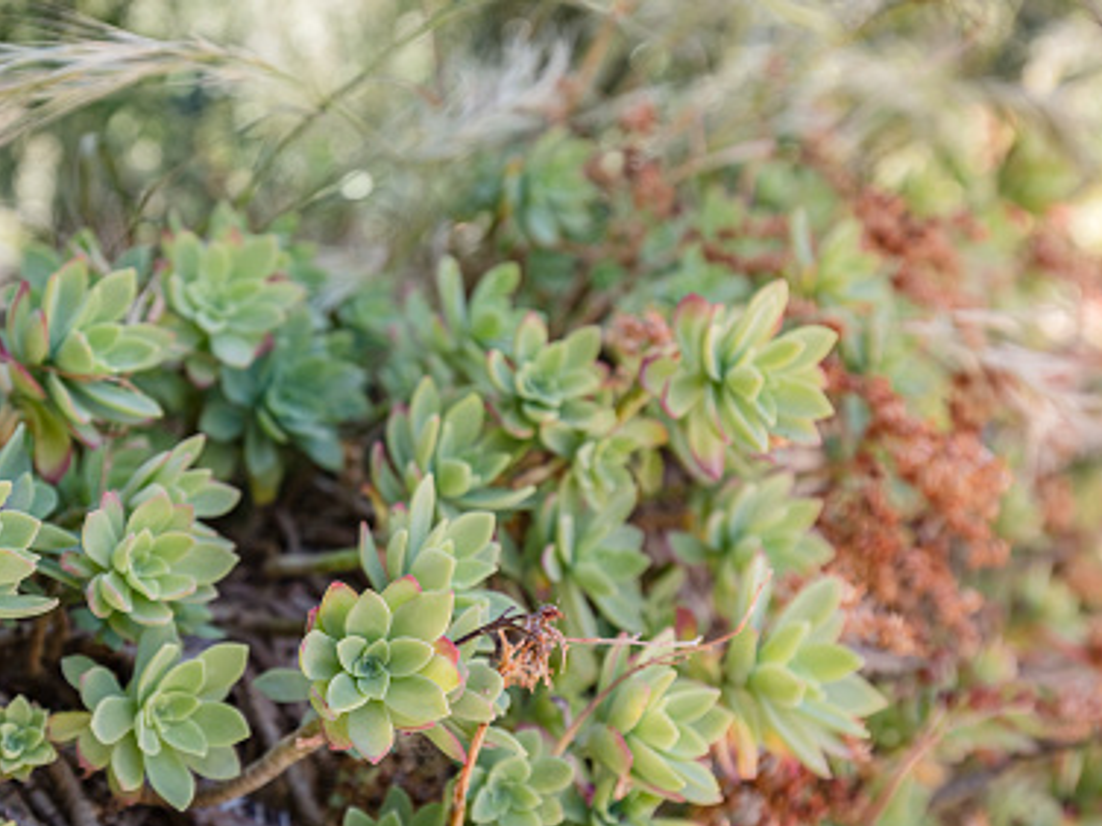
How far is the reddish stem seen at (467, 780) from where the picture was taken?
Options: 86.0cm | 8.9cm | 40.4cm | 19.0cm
40.4cm
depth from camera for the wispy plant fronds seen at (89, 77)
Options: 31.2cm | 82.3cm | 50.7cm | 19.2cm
50.7cm
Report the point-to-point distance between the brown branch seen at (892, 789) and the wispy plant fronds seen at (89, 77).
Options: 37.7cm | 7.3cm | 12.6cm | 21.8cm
37.7cm
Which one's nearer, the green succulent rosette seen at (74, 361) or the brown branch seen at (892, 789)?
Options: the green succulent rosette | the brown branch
the green succulent rosette
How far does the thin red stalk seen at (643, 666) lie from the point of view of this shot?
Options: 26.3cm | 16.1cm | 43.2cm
43.2cm
